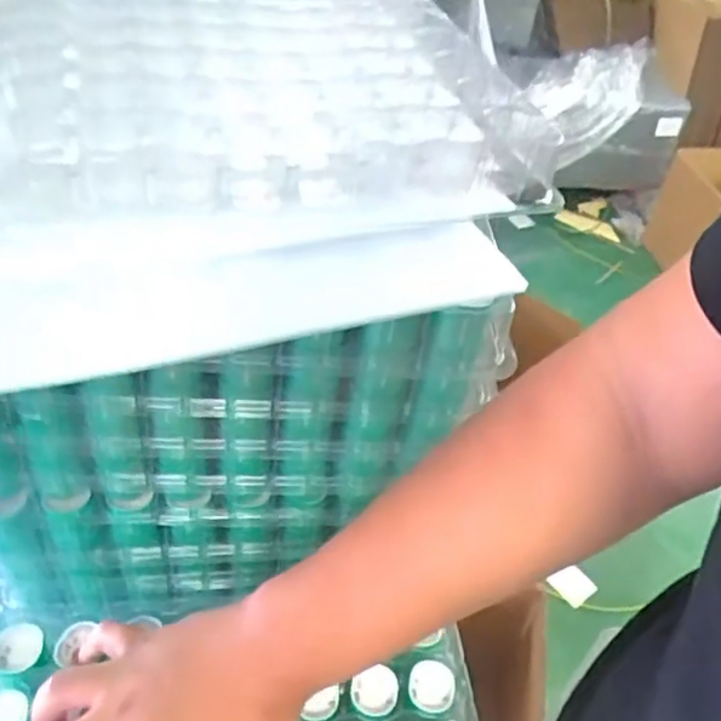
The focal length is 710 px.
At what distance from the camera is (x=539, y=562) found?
1.175ft

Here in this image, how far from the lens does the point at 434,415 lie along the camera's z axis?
0.425m

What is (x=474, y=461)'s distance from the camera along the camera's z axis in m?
0.350

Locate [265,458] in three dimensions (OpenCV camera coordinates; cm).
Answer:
(-5.9, 6.1, 44.5)

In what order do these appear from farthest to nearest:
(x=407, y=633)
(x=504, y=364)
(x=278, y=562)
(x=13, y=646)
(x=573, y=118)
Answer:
(x=573, y=118)
(x=278, y=562)
(x=13, y=646)
(x=504, y=364)
(x=407, y=633)

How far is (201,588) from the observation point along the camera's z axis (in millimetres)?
519

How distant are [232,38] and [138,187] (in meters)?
0.144

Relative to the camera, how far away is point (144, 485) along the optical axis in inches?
17.82

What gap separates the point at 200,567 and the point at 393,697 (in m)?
0.158

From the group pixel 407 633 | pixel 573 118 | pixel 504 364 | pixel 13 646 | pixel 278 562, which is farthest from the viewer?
pixel 573 118

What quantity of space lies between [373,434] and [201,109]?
212 mm

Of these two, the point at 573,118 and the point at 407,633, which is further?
the point at 573,118

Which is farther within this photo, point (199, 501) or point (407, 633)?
point (199, 501)

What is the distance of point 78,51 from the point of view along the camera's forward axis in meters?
0.413

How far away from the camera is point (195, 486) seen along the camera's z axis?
0.458 meters

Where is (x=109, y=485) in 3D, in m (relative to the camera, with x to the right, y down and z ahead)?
(-0.158, 0.079, 0.452)

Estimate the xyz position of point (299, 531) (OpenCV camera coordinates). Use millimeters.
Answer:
(-42, 118, 498)

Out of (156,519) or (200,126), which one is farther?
(156,519)

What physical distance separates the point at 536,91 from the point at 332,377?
6.756 feet

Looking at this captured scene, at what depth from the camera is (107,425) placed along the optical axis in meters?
0.416

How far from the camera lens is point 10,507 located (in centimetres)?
45.8

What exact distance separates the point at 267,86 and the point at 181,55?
0.170ft

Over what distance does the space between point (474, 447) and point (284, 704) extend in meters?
0.167
